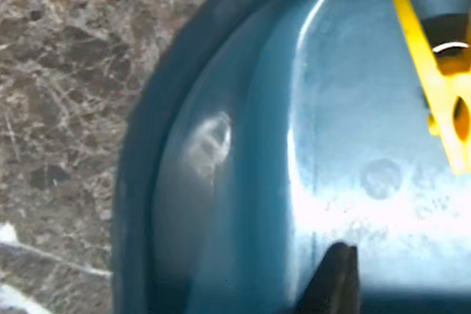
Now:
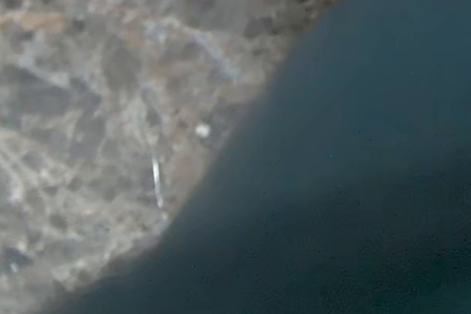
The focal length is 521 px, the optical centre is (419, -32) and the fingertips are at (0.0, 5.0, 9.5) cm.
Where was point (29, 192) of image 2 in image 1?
[72, 120]
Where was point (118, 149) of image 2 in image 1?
[138, 82]
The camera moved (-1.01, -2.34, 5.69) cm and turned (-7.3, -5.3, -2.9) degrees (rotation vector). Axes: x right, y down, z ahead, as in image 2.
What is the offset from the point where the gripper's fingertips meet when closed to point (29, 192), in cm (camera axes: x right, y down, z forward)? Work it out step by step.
Match in image 1: (72, 120)
Lens distortion: small
Without the rotation = (72, 120) rotated by (7.3, 5.3, 2.9) degrees = (140, 29)
Parallax in y = 29 - 192 = -163 px
Pixels from centre = 29 - (-32) = 61 px
Depth = (focal length * move down - pixels from centre * move ahead) / parallax = (521 * (-2.34) - 61 * 5.69) / (-163) = (-1219.14 - 347.09) / (-163) = -1566.23 / (-163) = 9.6 cm
Right of the camera ≈ -7.2 cm
Down from the camera ≈ 3.9 cm
From the fingertips = (right, down, depth) - fingertips = (-7.2, 3.9, 9.6) - (0.0, 5.0, 9.5) = (-7.2, -1.1, 0.1) cm
Is that point where the fingertips would close? no
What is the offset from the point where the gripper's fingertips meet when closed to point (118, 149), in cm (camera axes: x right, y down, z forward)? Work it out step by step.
Match in image 1: (138, 82)
Lens distortion: small
Without the rotation = (138, 82) rotated by (7.3, 5.3, 2.9) degrees = (198, -2)
Parallax in y = -2 - 149 = -151 px
Pixels from centre = -2 - (-32) = 30 px
Depth = (focal length * move down - pixels from centre * move ahead) / parallax = (521 * (-2.34) - 30 * 5.69) / (-151) = (-1219.14 - 170.7) / (-151) = -1389.84 / (-151) = 9.2 cm
Right of the camera ≈ -5.3 cm
Down from the camera ≈ 3.0 cm
From the fingertips = (right, down, depth) - fingertips = (-5.3, 3.0, 9.2) - (0.0, 5.0, 9.5) = (-5.3, -2.0, -0.3) cm
Is that point where the fingertips would close? no
